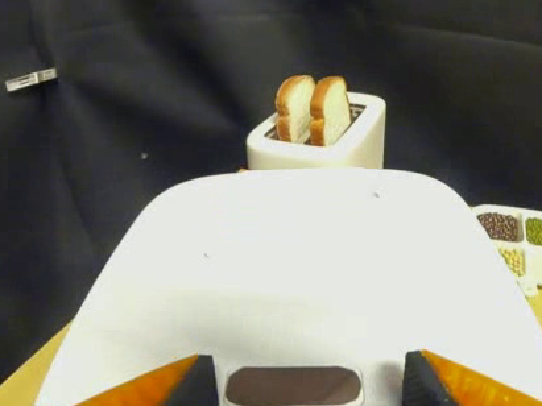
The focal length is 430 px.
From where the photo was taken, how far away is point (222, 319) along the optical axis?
21.0 centimetres

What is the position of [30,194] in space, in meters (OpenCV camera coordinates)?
(-0.501, -0.015, 0.779)

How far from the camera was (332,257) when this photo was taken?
0.25m

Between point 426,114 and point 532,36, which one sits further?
point 426,114

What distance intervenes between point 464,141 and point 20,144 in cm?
81.5

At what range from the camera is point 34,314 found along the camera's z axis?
825 mm

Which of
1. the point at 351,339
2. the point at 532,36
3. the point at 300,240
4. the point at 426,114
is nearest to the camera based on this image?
the point at 351,339

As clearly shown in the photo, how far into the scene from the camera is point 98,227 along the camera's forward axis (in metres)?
0.91

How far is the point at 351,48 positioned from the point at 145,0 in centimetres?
37.3

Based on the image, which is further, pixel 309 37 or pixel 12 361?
pixel 12 361

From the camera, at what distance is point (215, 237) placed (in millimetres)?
270

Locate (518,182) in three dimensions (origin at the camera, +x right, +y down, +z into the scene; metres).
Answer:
(0.392, -0.034, 0.587)

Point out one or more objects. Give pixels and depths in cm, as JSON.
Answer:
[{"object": "closed rice cooker", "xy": [303, 298], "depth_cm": 21.9}]

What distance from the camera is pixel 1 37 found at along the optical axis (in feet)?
2.08

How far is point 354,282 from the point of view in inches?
8.90

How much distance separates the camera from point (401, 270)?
0.23 meters

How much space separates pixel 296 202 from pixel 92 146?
67.4 centimetres

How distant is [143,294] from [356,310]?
11.8 centimetres
